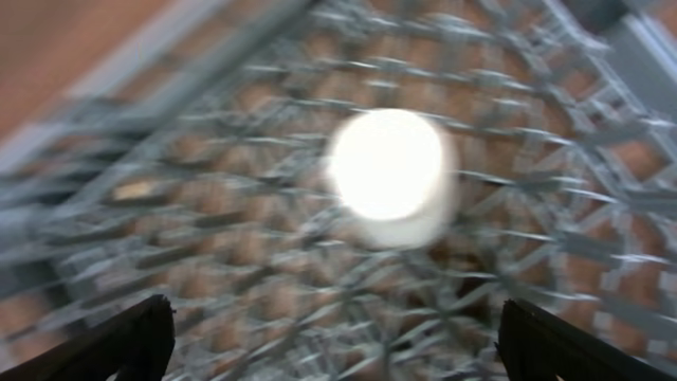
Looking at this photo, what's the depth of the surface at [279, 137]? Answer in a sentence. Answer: Measured from the camera, the surface at [279, 137] is 27.7 cm away.
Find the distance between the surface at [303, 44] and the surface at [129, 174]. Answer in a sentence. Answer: The actual distance between the surface at [303, 44] and the surface at [129, 174] is close to 18.4 cm.
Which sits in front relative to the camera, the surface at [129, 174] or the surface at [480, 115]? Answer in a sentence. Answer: Between the surface at [129, 174] and the surface at [480, 115], the one closer to the camera is the surface at [480, 115].
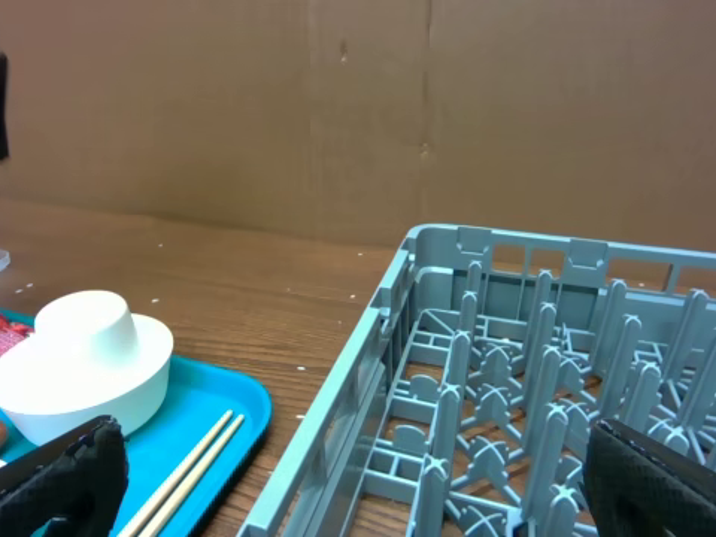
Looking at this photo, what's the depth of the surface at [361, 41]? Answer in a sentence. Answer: Measured from the camera, the surface at [361, 41] is 55.1 cm away.
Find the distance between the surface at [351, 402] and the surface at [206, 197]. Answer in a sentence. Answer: The actual distance between the surface at [351, 402] and the surface at [206, 197] is close to 52.2 cm.
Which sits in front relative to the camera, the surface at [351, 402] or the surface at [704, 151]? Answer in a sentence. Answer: Between the surface at [351, 402] and the surface at [704, 151], the one closer to the camera is the surface at [351, 402].
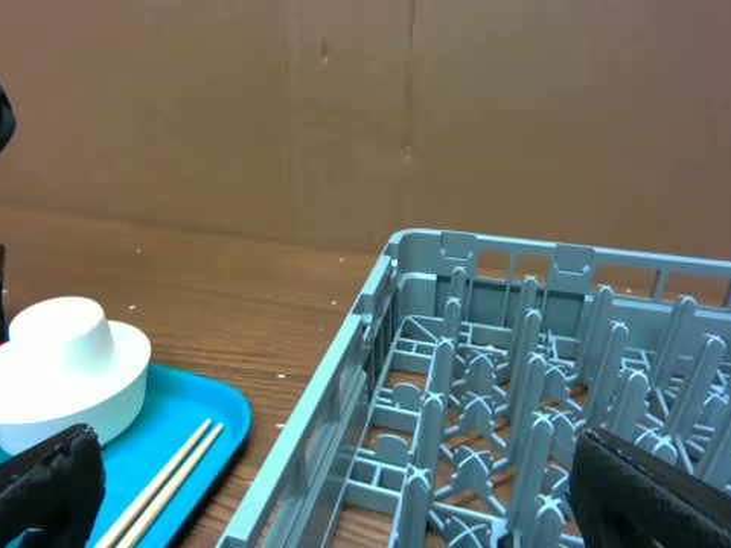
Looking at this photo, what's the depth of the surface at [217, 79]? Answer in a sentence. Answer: Measured from the camera, the surface at [217, 79] is 60.6 cm away.
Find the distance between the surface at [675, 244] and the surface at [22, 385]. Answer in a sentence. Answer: The actual distance between the surface at [675, 244] and the surface at [22, 385] is close to 61.7 cm.
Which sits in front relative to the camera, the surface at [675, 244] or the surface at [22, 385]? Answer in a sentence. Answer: Between the surface at [675, 244] and the surface at [22, 385], the one closer to the camera is the surface at [22, 385].
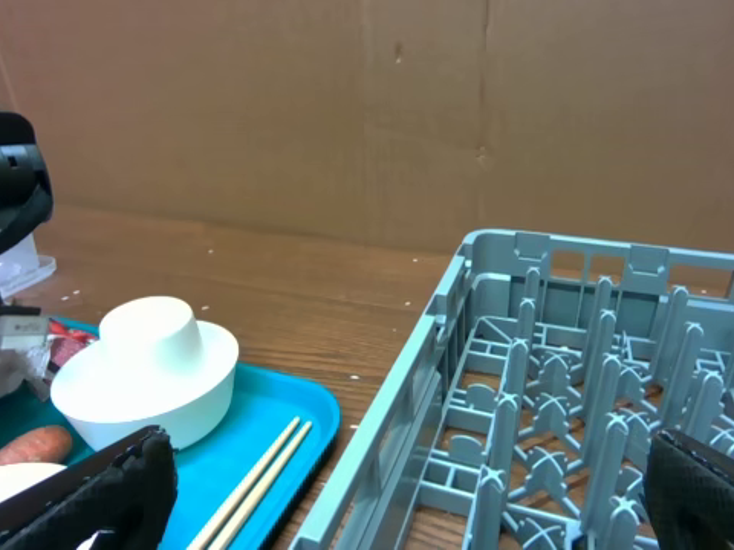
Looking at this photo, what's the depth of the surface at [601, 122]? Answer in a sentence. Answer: Measured from the camera, the surface at [601, 122] is 50.6 cm away.
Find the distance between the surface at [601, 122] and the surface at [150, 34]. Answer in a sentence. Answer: The actual distance between the surface at [601, 122] and the surface at [150, 34] is close to 58.6 cm.
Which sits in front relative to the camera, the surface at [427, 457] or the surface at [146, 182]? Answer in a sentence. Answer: Between the surface at [427, 457] and the surface at [146, 182], the one closer to the camera is the surface at [427, 457].
